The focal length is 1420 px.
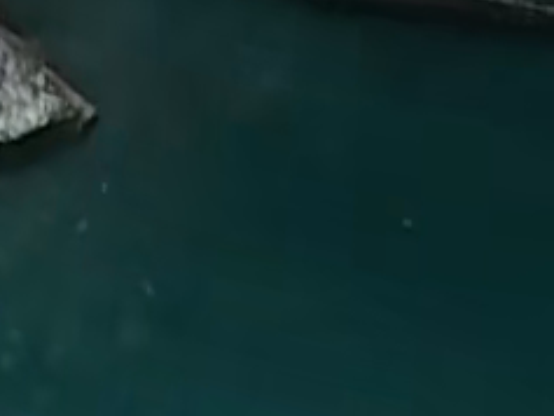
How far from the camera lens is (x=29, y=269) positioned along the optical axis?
1.457 feet

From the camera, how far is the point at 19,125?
0.481 m

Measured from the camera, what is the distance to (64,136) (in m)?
0.495

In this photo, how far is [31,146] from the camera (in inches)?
19.08

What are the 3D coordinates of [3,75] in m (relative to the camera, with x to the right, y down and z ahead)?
(-0.096, -0.047, 0.496)

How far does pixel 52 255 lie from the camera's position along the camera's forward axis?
45.3 centimetres

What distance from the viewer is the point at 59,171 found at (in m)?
0.484

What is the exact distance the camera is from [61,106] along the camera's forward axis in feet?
1.638

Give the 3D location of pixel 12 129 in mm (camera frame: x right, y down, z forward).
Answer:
(-90, -27, 479)

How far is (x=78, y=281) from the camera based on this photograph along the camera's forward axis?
444 millimetres

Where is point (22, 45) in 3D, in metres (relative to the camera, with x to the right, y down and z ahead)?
(-0.095, -0.060, 0.523)

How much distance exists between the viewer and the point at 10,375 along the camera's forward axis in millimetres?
409
